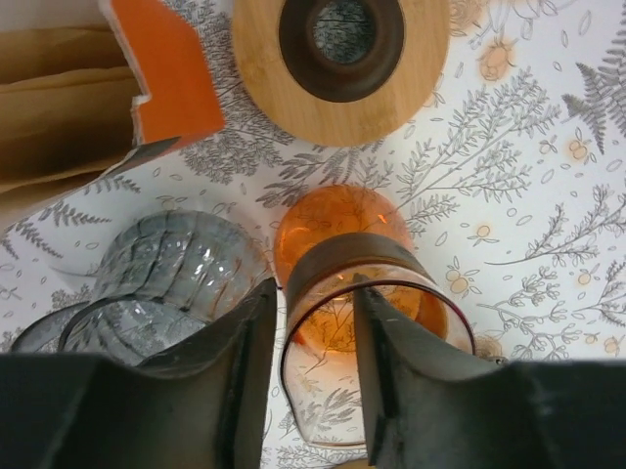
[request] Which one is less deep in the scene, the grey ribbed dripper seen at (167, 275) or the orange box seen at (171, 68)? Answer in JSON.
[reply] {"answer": "orange box"}
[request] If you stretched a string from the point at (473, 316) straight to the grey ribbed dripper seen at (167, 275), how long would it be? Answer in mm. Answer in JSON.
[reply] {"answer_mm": 215}
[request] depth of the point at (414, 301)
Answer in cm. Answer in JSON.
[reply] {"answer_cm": 15.2}
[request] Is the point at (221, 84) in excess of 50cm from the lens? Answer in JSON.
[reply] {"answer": false}
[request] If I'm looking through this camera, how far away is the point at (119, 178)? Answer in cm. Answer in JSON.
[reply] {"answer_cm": 23.7}
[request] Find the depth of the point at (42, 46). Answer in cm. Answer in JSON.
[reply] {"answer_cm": 14.2}
